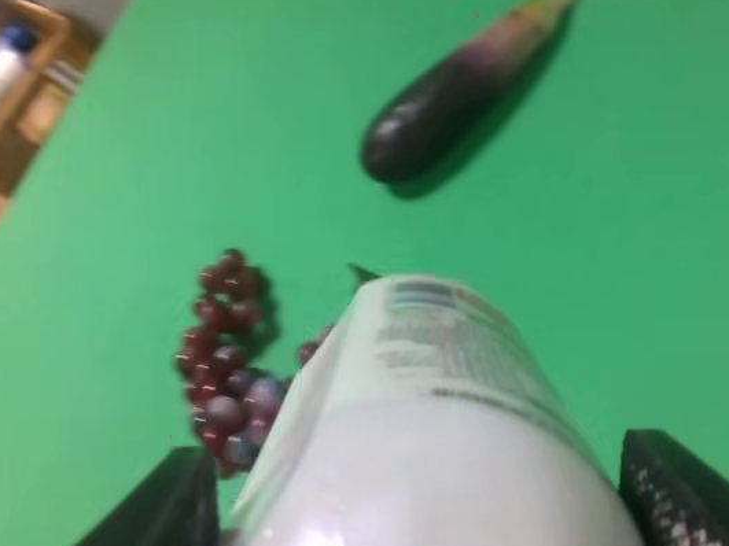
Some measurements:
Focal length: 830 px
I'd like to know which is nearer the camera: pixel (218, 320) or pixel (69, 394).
pixel (218, 320)

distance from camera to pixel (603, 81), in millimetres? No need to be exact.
503

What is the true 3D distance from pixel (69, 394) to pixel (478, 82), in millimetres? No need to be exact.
376

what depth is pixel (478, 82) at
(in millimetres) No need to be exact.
504

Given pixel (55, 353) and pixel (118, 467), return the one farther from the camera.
pixel (55, 353)

